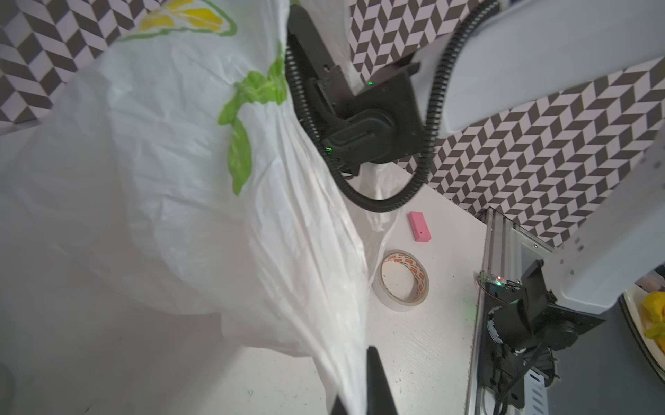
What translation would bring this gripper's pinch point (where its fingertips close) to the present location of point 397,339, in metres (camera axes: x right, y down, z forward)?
(0.064, 0.106, 0.243)

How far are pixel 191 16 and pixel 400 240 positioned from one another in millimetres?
403

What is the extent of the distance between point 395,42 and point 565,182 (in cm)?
48.5

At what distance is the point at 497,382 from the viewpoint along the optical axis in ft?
1.135

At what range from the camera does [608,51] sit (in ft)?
0.401

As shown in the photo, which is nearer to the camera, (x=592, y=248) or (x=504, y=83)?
(x=504, y=83)

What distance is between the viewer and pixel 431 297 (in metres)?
0.399

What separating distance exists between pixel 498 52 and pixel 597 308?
298 millimetres

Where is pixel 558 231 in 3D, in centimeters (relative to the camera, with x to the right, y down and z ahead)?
(54.3, 1.4, 61.3)

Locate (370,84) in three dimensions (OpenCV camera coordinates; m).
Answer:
(0.014, -0.105, 0.184)

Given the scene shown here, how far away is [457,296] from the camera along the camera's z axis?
0.421m

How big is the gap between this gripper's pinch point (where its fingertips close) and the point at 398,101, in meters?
0.158

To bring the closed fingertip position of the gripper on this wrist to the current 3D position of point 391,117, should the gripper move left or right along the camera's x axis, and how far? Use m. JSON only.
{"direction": "right", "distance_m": 0.030}

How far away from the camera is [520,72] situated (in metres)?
0.139

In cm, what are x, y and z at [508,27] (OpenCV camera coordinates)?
(8.8, -10.5, 13.1)

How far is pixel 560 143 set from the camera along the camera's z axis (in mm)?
495

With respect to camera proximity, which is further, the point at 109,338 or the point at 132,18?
the point at 132,18

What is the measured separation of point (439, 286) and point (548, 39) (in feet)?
1.169

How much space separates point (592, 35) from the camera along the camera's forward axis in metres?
0.121

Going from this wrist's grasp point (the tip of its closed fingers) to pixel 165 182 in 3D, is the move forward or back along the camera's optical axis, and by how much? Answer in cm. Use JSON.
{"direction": "back", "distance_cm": 2.2}

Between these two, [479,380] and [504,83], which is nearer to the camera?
[504,83]

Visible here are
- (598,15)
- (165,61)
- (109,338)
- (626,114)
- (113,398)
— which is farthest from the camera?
(626,114)

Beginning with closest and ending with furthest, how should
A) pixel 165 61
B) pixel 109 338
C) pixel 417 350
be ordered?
pixel 165 61 < pixel 109 338 < pixel 417 350

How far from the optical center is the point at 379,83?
0.172m

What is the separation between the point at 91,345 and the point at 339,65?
13.39 inches

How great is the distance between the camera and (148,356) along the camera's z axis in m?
0.234
